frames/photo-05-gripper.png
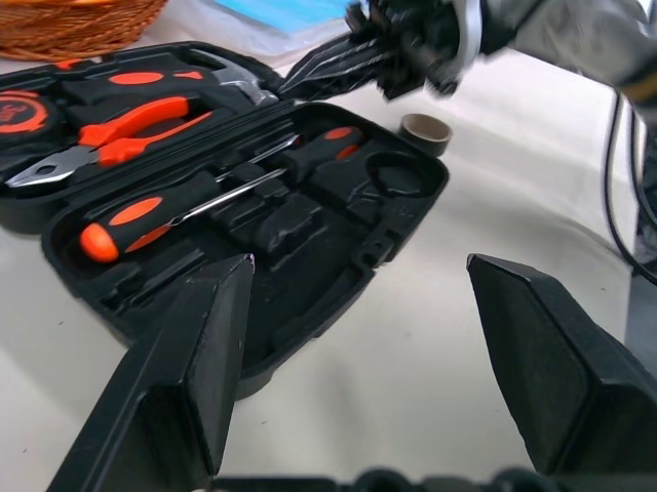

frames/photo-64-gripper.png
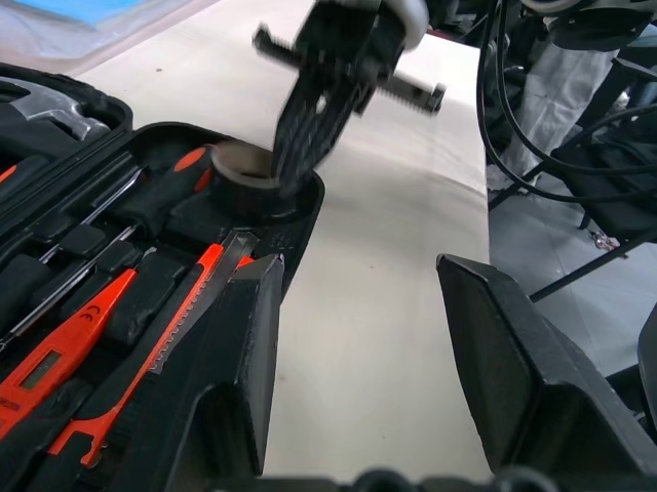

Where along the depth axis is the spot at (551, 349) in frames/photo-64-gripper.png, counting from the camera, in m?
0.063
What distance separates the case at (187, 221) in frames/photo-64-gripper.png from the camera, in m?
0.239
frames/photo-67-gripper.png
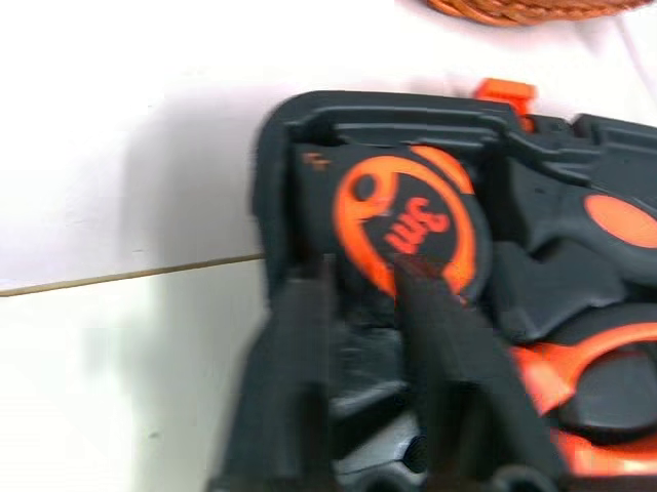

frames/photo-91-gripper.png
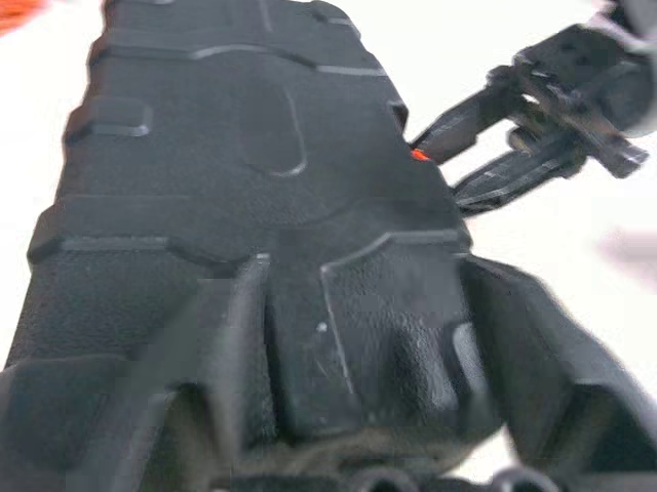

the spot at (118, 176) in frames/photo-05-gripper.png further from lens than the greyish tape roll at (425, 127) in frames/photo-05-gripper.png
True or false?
False
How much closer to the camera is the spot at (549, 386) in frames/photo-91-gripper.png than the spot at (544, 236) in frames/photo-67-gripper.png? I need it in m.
0.068
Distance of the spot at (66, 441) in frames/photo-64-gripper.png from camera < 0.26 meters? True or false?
True
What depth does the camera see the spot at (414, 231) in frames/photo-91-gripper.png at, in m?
0.132
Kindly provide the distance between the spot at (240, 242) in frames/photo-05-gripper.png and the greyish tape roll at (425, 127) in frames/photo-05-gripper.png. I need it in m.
0.231
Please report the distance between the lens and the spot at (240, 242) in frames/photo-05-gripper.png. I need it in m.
0.223
